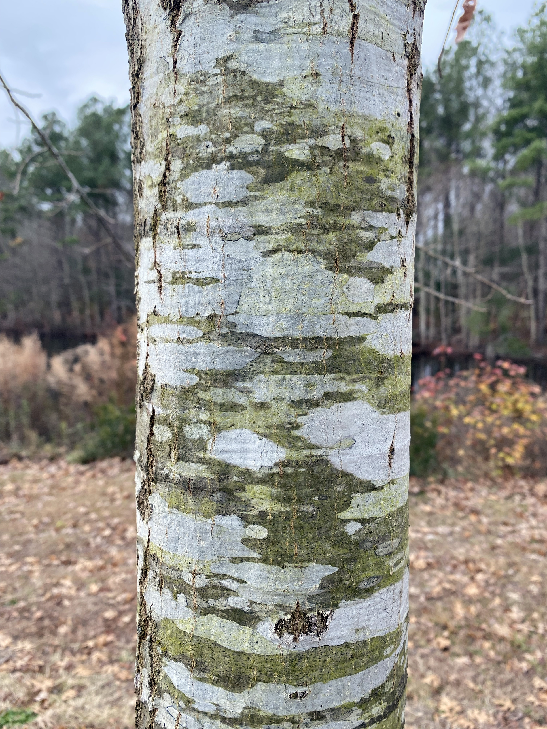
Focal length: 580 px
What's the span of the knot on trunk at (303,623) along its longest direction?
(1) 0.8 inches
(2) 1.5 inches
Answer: 2
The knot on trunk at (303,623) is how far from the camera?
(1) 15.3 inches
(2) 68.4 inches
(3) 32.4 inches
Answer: 1
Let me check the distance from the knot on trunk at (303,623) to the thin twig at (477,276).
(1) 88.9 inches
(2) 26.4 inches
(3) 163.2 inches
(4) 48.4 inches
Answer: 2
